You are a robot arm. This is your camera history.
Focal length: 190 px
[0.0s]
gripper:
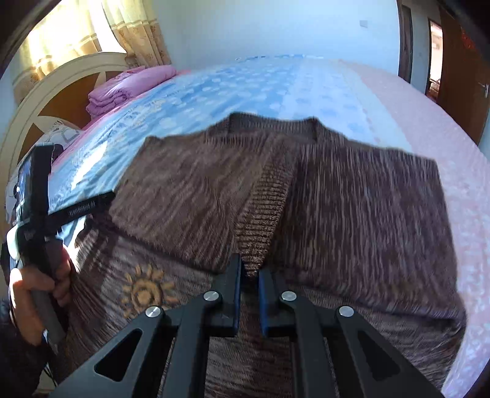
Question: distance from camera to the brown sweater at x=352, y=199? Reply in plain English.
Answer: Maybe 14.2cm.

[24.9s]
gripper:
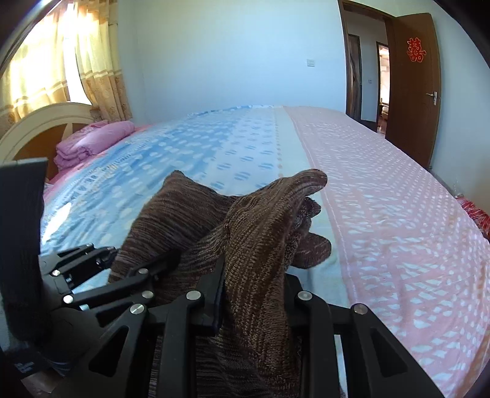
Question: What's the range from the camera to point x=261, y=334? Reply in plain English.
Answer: Estimated at 6.6cm.

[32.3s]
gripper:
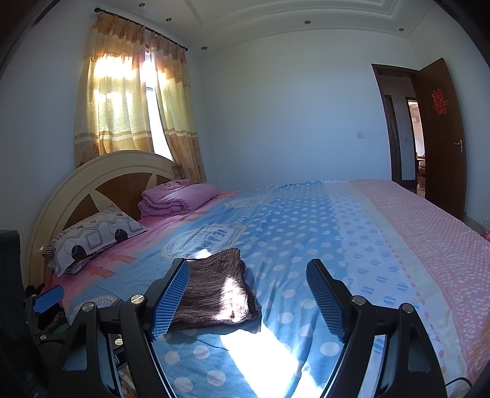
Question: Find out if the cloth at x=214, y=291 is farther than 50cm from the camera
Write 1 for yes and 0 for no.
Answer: 0

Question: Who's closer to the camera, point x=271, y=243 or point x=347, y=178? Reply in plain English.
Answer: That would be point x=271, y=243.

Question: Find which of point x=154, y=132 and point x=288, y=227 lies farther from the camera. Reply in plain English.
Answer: Point x=154, y=132 is the farther one.

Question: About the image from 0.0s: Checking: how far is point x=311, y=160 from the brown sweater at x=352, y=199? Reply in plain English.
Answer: 5.9cm

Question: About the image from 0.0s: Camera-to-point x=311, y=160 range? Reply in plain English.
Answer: I'd say 17.6cm.

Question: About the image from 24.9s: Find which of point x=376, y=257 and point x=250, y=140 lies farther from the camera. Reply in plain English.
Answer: Point x=250, y=140.

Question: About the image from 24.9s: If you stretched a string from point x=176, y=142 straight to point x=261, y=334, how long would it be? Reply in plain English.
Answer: It's about 68.3cm.

